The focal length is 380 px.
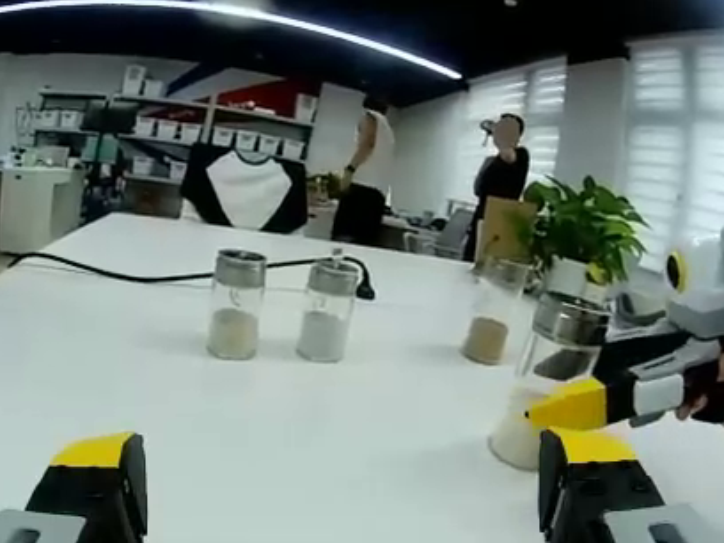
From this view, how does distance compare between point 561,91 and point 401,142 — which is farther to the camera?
point 401,142

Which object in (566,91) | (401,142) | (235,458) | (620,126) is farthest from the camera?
(401,142)

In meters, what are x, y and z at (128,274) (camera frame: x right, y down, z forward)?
(-0.321, 0.003, 0.445)

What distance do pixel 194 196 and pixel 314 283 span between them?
0.962 metres

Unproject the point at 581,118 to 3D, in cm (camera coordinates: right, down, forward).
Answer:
(176.7, -122.4, 245.2)

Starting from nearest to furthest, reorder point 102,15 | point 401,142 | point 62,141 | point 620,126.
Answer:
point 620,126
point 102,15
point 62,141
point 401,142

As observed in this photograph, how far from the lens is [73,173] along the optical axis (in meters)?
2.732

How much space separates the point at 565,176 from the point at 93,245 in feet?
9.994

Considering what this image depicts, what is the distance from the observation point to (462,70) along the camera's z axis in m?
3.820

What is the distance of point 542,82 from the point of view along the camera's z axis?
2882 millimetres

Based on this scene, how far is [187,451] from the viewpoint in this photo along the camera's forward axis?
0.180 meters

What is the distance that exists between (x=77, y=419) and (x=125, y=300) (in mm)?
224

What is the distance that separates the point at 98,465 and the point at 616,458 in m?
0.140

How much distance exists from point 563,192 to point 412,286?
1.773ft

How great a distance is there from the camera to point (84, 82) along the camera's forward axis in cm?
345.7

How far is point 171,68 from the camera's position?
4006mm

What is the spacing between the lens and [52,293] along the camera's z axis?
314 mm

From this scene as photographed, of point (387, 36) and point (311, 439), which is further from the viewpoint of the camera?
point (387, 36)

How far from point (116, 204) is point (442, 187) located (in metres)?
3.673

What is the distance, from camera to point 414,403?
0.983 ft

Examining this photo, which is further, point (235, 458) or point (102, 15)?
point (102, 15)

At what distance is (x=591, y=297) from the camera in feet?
2.782

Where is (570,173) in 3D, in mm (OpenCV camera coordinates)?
(1654, -775, 2567)
